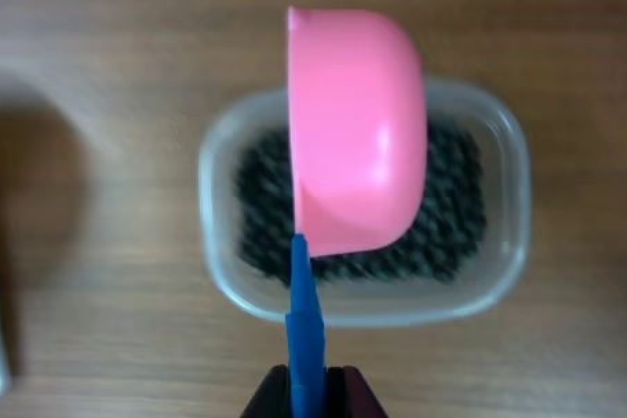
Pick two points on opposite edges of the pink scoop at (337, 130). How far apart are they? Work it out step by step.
Physical size ~ 4.0 cm
Edges: (289, 133), (424, 127)
Size in the image = sqrt((424 - 289)**2 + (133 - 127)**2) = 135 px
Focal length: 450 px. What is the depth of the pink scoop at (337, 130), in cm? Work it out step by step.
Depth = focal length * physical size / size in the image = 450 * 4.0 / 135 = 13.3 cm
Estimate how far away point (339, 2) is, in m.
0.281
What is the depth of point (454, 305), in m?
0.223
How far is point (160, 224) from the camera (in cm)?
30.1
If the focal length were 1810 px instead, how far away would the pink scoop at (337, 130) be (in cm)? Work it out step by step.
Depth = focal length * physical size / size in the image = 1810 * 4.0 / 135 = 53.6 cm
